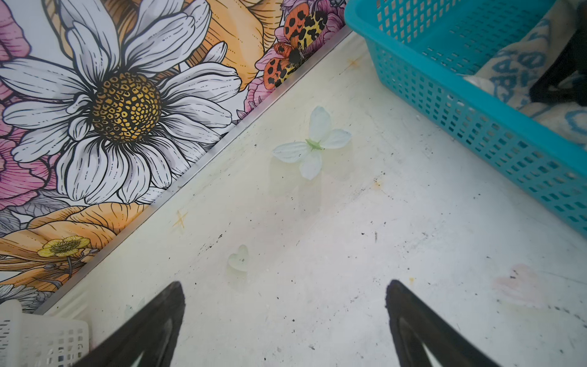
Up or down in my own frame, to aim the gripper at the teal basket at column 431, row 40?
up

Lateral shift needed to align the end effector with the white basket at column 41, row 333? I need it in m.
0.325 metres left

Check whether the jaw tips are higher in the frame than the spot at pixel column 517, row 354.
yes

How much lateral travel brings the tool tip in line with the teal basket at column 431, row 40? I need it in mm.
214 millimetres right

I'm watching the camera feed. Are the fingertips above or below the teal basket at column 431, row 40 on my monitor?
below

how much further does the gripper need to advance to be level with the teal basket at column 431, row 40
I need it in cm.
about 28.3 centimetres

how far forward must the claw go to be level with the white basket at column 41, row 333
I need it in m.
about 0.101 metres

